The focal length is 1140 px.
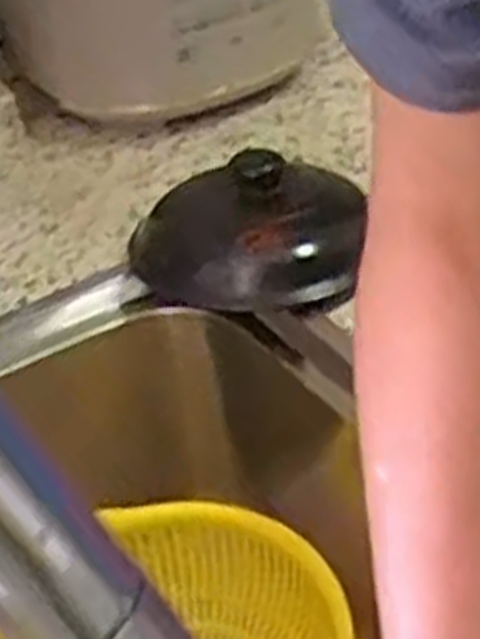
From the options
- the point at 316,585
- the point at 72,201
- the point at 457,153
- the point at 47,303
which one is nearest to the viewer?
the point at 457,153

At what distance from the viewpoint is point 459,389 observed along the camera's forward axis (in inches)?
16.01

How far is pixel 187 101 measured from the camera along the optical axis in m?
0.905

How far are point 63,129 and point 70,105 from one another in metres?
0.024

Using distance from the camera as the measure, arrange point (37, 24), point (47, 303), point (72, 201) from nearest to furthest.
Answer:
point (47, 303)
point (72, 201)
point (37, 24)

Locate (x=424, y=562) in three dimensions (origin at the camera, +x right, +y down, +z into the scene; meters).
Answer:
(0.064, 0.083, 0.401)

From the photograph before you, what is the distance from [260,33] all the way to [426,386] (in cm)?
54.8

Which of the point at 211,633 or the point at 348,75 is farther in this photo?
the point at 348,75

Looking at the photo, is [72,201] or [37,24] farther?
[37,24]

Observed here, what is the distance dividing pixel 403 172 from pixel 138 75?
51.0 centimetres

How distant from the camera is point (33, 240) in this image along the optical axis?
80.8 centimetres

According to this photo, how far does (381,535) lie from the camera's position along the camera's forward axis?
415 millimetres

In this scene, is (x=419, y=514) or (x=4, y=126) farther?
(x=4, y=126)

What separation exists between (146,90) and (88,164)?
7.5 cm

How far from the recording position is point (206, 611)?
73.6 cm

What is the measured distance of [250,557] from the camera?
0.703 metres

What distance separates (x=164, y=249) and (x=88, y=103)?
0.709 ft

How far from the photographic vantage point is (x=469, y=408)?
40.7cm

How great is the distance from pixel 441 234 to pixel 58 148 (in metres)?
0.558

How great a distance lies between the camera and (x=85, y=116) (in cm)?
91.0

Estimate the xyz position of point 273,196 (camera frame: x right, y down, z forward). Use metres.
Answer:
(0.021, -0.077, 0.703)

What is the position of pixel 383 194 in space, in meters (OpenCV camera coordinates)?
(0.054, -0.047, 0.427)

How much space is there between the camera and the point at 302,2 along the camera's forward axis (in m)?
0.922
